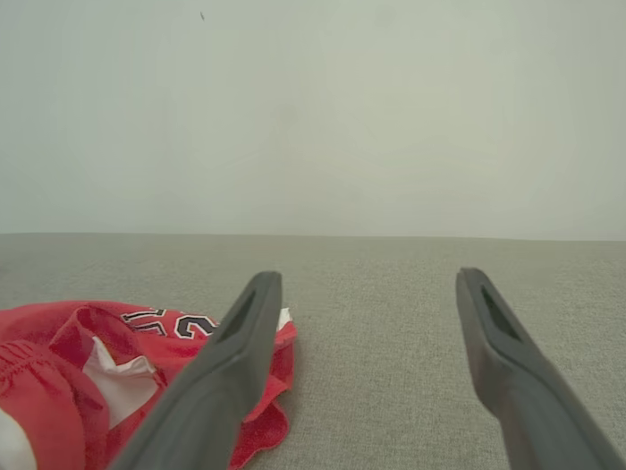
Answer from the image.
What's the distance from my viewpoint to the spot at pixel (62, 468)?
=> That's 188 millimeters.
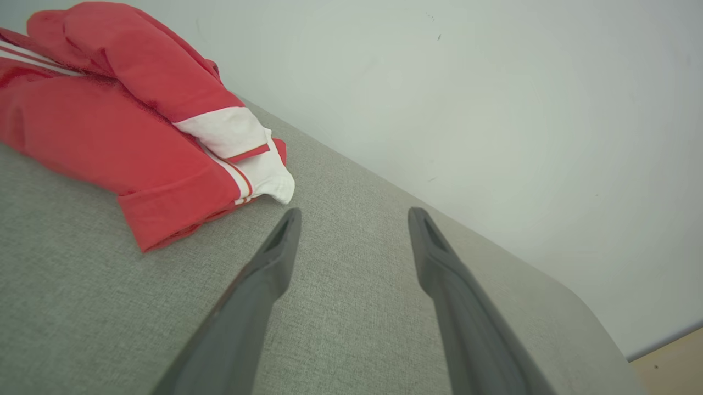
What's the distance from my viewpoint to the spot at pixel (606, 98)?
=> That's 529 millimeters.
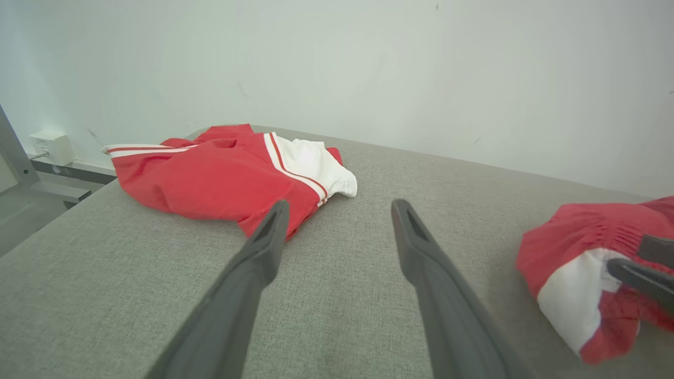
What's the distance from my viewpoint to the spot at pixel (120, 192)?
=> That's 272 millimeters.
